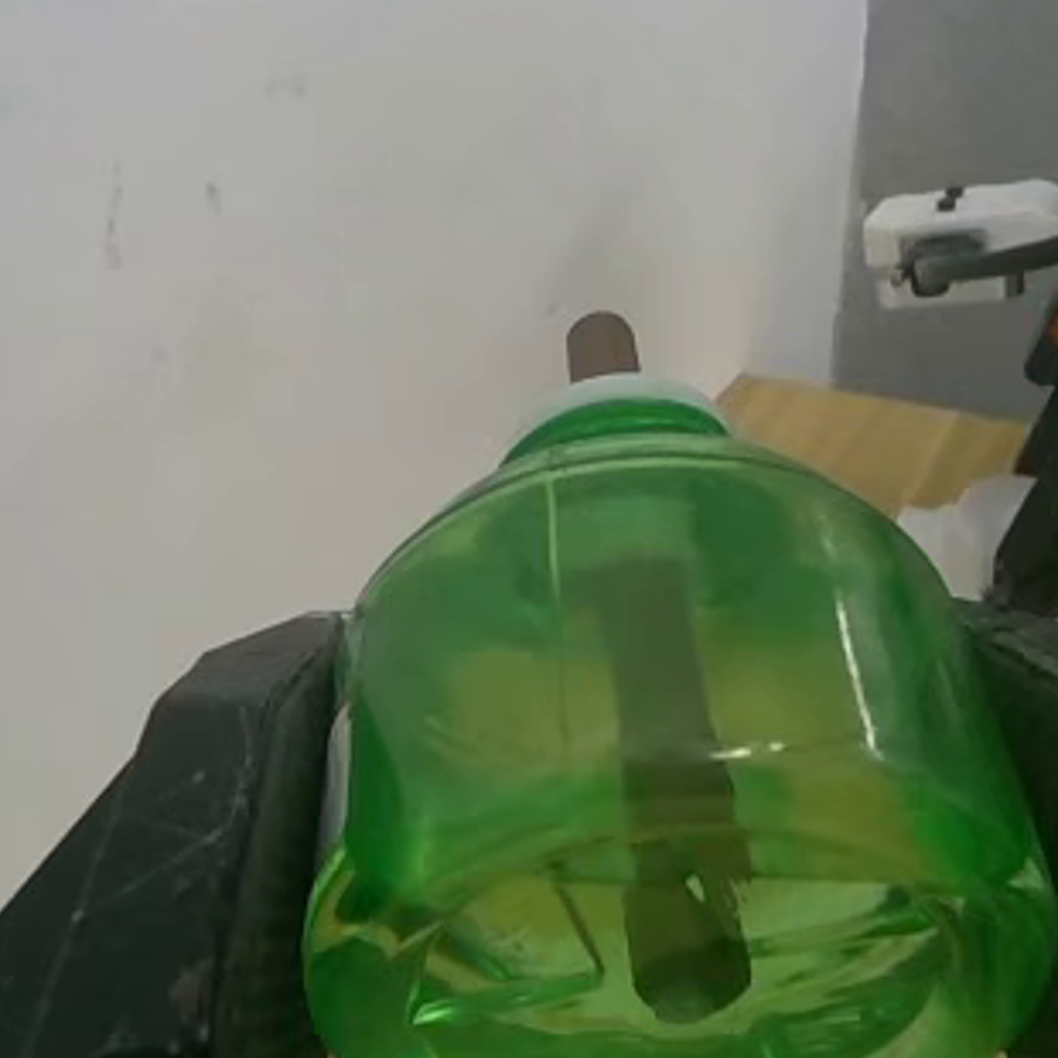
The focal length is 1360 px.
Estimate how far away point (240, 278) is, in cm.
30.1
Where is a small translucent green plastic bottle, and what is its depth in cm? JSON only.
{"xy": [674, 813], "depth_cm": 6.7}
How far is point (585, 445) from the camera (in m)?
0.09
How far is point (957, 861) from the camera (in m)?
0.07
